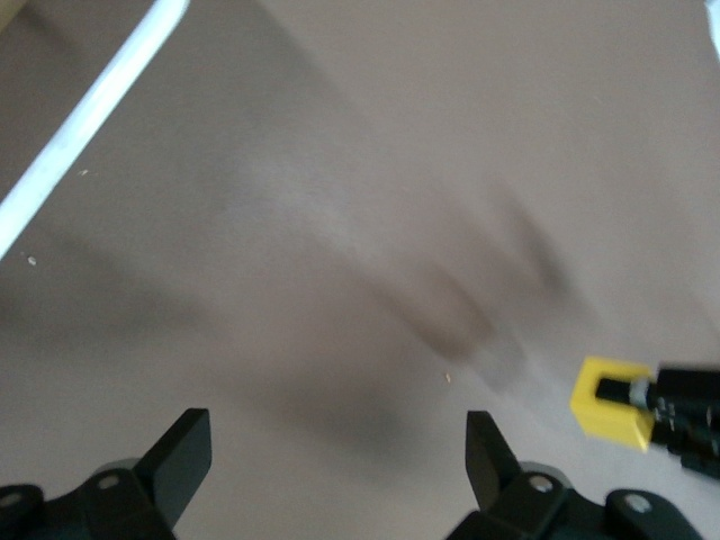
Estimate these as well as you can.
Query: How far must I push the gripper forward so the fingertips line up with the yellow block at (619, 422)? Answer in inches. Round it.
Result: 5
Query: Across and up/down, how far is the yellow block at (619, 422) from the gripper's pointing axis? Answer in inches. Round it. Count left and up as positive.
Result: (-7, -2)
